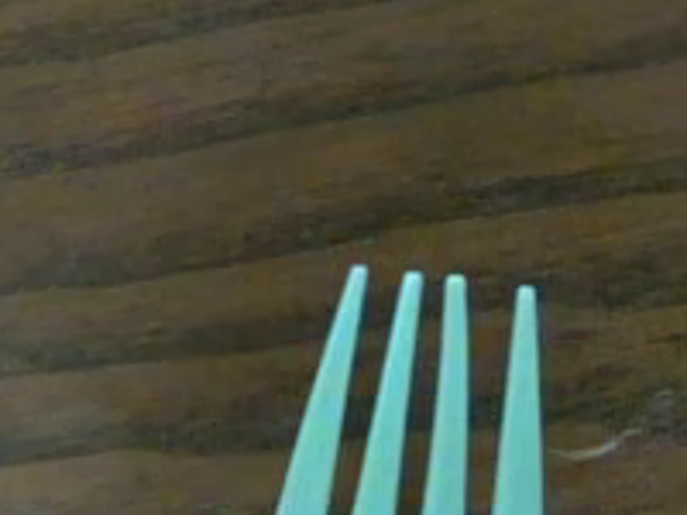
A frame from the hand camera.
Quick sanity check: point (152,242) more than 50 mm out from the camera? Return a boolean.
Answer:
True
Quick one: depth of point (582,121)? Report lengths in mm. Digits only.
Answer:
112
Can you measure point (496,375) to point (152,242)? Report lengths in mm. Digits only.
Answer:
39
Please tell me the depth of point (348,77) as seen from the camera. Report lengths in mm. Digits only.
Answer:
115
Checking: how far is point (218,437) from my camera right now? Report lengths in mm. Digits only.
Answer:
120
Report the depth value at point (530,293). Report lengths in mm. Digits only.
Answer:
114
